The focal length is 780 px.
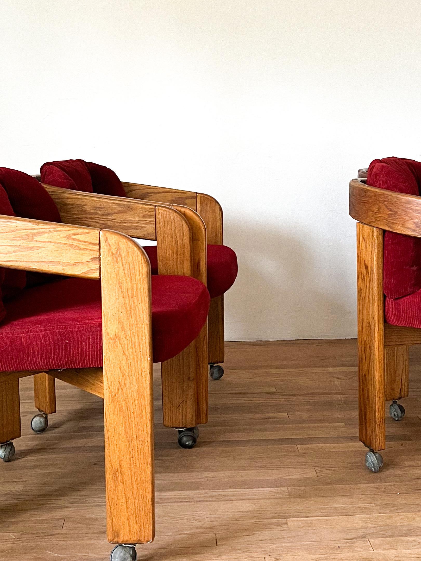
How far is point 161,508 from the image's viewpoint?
2.20 meters

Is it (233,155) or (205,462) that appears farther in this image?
(233,155)

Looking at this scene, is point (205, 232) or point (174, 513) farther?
point (205, 232)

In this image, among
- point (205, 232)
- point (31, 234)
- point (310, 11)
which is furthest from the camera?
point (310, 11)

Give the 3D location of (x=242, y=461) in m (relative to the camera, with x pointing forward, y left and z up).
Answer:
(2.49, -0.10, -0.56)

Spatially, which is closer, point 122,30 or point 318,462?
point 318,462

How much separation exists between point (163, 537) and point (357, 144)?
7.57 feet

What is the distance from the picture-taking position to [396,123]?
3.74 m

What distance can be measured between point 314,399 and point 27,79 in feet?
6.55

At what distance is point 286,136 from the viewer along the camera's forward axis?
3.73 m

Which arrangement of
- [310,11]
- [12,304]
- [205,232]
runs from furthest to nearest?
[310,11]
[205,232]
[12,304]

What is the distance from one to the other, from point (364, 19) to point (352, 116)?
18.5 inches

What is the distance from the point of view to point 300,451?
2.54 m

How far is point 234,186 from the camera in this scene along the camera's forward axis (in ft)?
12.4

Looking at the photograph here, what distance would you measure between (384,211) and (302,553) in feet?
3.07

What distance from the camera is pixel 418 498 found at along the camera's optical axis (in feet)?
7.22

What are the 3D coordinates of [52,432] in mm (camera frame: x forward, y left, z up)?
(2791, 542, -520)

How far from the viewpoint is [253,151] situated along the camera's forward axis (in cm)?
374

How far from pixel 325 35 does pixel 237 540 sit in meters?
2.49

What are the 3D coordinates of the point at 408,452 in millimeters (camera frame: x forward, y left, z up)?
(2515, -632, -544)

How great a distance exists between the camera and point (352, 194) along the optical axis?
7.95 feet

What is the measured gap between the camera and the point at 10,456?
254 centimetres

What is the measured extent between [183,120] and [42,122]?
0.67 m
